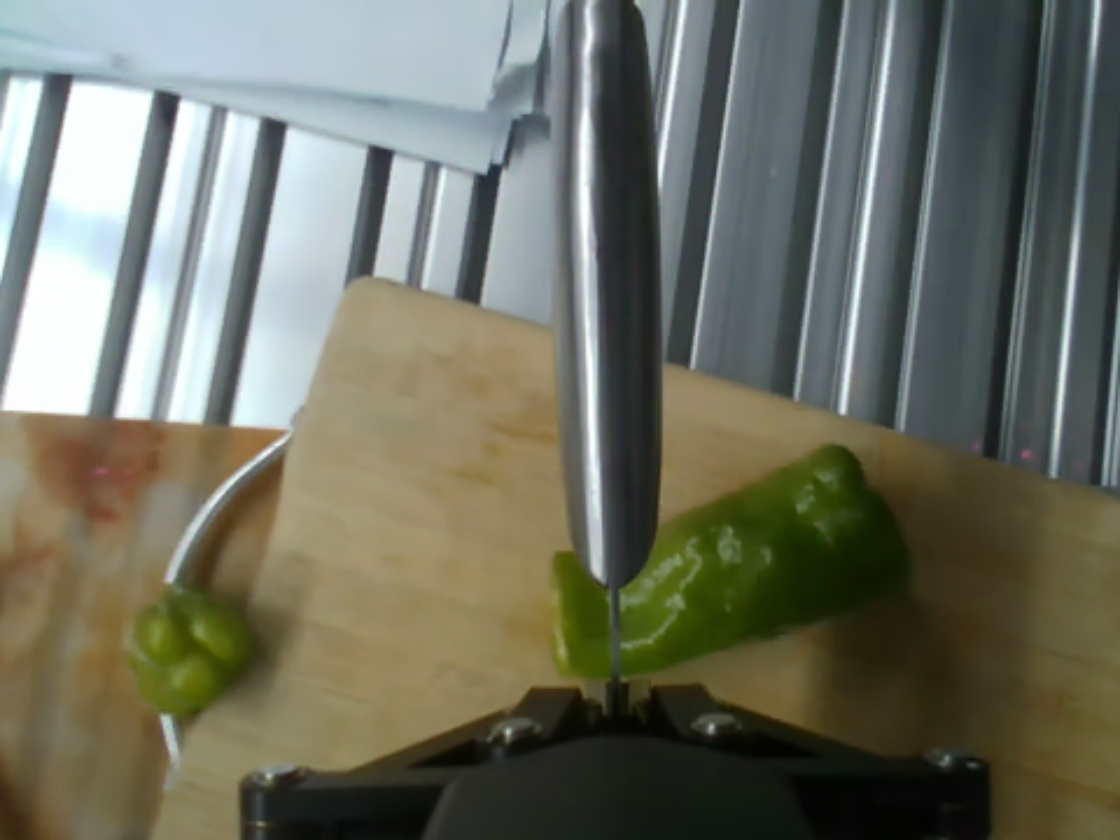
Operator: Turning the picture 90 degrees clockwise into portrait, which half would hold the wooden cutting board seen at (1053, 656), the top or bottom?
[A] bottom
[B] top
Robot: [A] bottom
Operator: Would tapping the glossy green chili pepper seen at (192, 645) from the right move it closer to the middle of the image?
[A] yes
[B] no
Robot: [B] no
